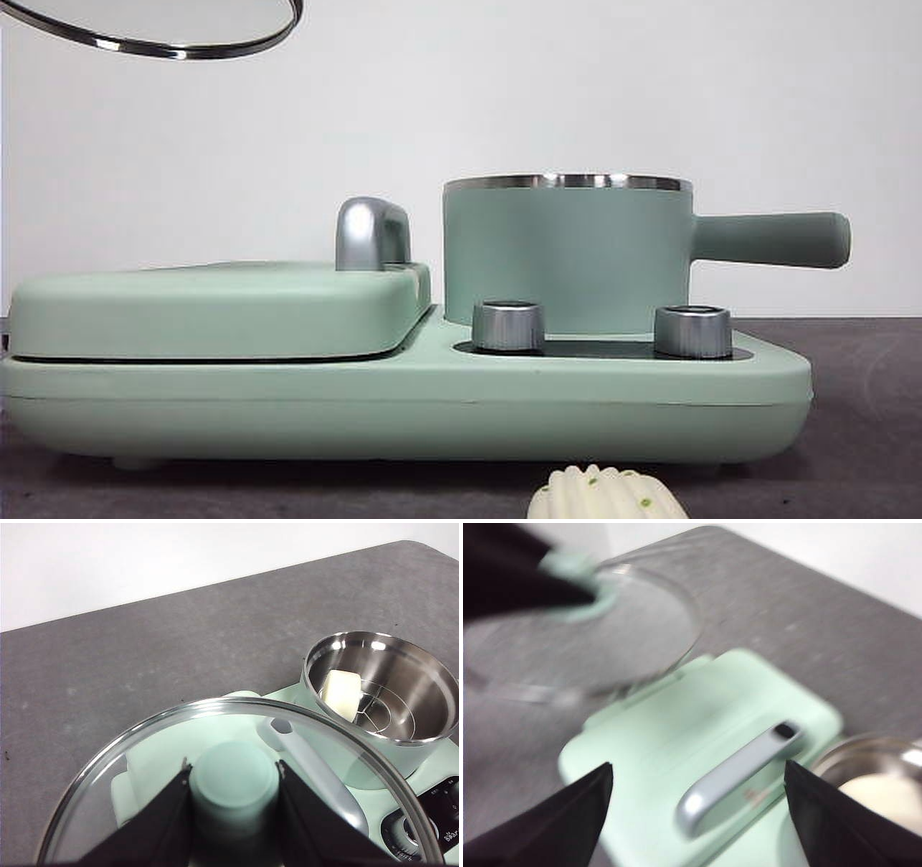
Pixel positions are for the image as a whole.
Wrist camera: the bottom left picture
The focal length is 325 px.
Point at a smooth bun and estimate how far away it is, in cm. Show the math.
Location: (340, 695)
Edge pixels: (323, 686), (359, 700)
Size in the image = √((359 − 323)² + (700 − 686)²) = 39 px
True size ≈ 4.0 cm
Distance from the camera = focal length × true size ÷ size in the image = 325 × 4.0 ÷ 39 = 33.3 cm
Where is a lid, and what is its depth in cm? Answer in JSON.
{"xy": [143, 759], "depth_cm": 17.1}
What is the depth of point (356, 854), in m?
0.07
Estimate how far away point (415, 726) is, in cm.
36.9
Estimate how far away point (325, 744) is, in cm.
18.4
